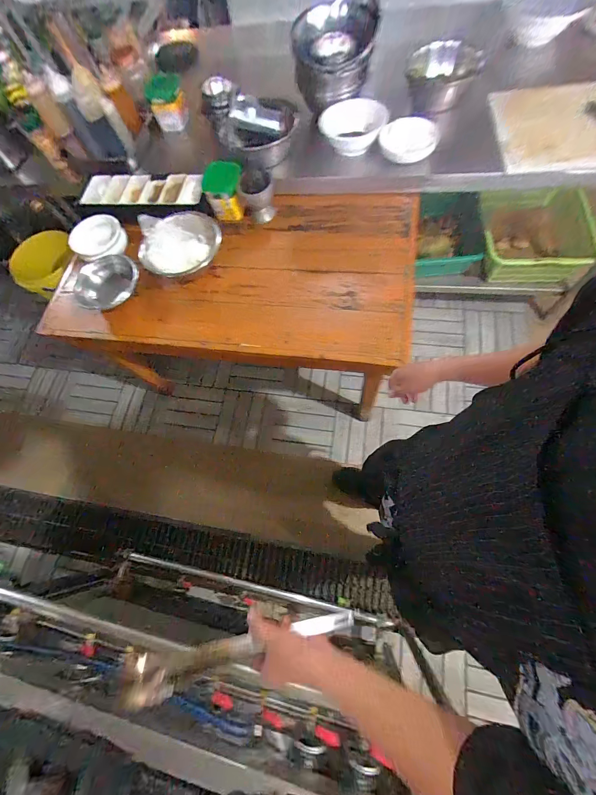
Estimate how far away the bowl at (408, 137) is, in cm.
103.6
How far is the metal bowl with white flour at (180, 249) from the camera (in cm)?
101.3
